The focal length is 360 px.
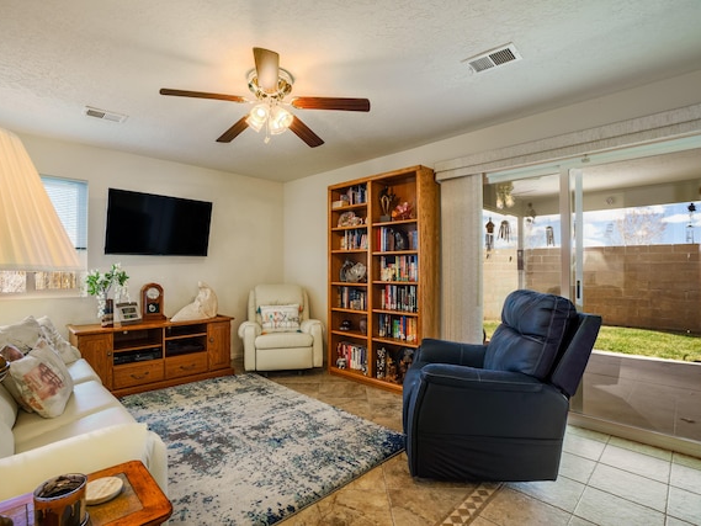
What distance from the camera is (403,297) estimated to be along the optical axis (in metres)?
3.60

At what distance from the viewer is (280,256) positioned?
5157 mm

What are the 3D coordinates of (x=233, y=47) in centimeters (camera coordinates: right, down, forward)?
(-66, -121, 198)

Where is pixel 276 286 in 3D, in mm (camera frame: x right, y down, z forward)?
(-923, 291, 4391)

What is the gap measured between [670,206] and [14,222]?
352 cm

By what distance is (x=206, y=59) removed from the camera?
2089mm

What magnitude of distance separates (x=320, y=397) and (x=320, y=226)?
2.19 meters

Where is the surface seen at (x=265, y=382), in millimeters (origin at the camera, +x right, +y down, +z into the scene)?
(-877, 1224, 3626)

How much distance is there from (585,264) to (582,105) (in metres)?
1.19

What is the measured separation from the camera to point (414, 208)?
11.9 ft

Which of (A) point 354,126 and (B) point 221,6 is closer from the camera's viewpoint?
(B) point 221,6

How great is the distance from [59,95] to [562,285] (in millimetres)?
4008

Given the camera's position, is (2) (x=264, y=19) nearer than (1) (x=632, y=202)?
Yes

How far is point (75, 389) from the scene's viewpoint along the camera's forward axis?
2109 mm

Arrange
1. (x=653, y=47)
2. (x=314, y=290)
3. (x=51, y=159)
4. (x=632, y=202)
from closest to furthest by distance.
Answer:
(x=653, y=47) < (x=632, y=202) < (x=51, y=159) < (x=314, y=290)

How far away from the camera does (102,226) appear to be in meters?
3.62

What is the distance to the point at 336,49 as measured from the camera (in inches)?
80.2

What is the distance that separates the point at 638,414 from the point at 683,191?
1.60m

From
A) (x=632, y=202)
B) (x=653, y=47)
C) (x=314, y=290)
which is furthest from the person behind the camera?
(x=314, y=290)

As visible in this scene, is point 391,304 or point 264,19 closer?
point 264,19

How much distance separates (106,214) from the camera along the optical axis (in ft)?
11.9

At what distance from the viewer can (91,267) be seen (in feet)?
11.7

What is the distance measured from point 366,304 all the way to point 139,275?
8.28ft
